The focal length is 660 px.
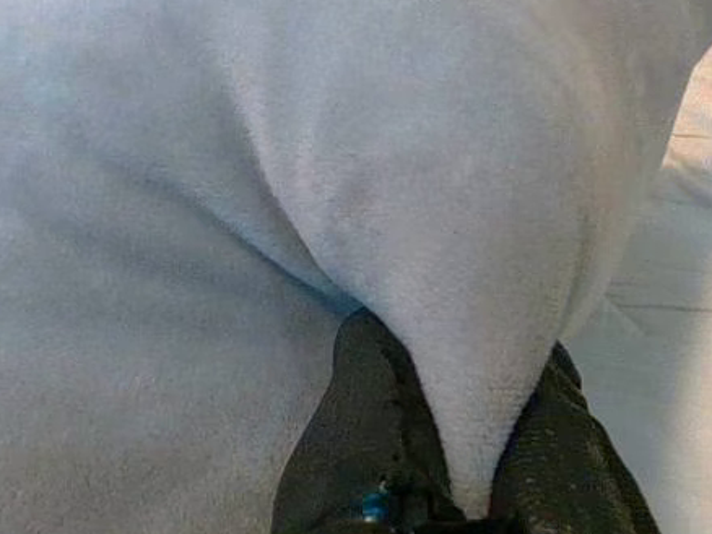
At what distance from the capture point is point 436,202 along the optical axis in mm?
80

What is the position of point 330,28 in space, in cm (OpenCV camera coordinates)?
(-0.4, -3.6, 10.1)

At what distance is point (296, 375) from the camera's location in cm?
10.1

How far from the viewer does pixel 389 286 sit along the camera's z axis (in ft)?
0.26

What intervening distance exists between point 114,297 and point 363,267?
0.150ft

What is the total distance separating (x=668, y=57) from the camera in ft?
0.68

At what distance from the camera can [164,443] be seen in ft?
0.31

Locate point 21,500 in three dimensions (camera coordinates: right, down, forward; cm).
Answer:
(-4.4, 3.1, 8.8)

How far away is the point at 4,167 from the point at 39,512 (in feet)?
0.19

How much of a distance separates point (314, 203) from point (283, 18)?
0.112ft

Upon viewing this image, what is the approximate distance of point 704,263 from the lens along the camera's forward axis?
301mm

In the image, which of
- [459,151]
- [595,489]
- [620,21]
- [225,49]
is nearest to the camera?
[595,489]

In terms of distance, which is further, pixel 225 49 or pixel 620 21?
pixel 620 21

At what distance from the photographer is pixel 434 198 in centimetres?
8.0

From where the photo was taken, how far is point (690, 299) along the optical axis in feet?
0.95

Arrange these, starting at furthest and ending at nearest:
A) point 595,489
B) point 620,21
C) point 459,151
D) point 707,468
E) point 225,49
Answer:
point 707,468
point 620,21
point 225,49
point 459,151
point 595,489

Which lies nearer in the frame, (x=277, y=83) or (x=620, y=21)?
(x=277, y=83)

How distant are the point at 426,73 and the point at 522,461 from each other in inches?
2.16

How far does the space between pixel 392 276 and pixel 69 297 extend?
57mm

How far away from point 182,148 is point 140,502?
53mm

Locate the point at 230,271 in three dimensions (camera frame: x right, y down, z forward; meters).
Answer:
(-0.020, 0.001, 0.106)

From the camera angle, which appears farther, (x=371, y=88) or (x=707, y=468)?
(x=707, y=468)

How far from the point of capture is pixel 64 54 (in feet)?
0.38
